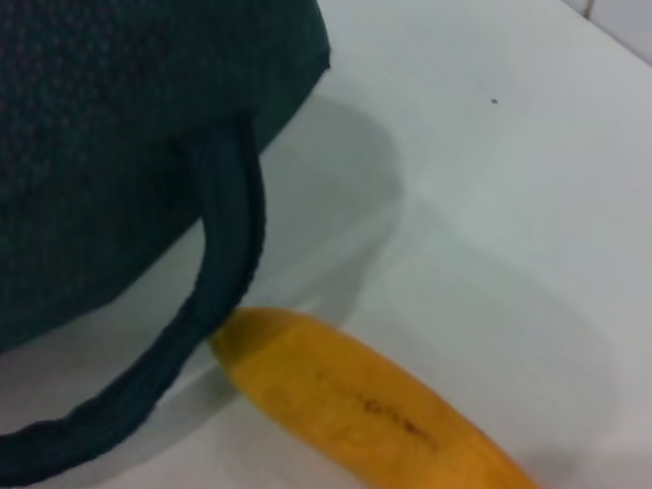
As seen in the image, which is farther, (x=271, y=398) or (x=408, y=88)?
(x=408, y=88)

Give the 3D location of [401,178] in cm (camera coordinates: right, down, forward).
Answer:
(2.9, -2.6, 31.3)

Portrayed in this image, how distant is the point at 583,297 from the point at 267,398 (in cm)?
12.1

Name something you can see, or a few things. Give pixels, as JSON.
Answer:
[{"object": "bag strap", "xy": [229, 258]}]

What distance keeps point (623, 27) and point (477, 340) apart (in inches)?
6.38

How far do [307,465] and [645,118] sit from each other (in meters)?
0.201

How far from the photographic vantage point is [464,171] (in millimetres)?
315

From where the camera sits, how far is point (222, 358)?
24.6 centimetres

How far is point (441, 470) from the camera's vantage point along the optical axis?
21.7cm

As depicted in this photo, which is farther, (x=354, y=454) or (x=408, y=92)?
(x=408, y=92)

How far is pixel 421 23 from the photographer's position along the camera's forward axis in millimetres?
364

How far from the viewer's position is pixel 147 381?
0.224m

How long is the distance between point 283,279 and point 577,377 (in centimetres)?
10.5

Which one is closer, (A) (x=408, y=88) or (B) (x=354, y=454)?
(B) (x=354, y=454)

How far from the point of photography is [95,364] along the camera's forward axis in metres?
0.266

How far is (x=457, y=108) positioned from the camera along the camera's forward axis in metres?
0.335

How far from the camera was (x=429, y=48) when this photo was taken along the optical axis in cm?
35.5

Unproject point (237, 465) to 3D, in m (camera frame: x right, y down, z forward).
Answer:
(-0.027, 0.067, 0.246)
